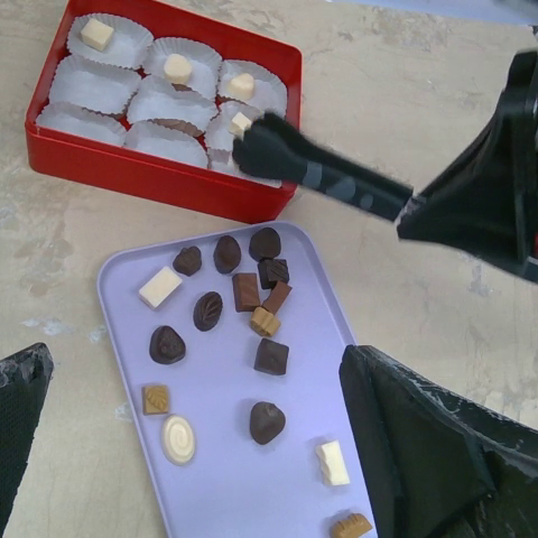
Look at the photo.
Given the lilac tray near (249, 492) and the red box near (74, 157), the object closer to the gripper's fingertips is the lilac tray.
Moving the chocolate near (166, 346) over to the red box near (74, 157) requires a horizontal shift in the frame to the left.
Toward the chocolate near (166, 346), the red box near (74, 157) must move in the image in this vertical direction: down.
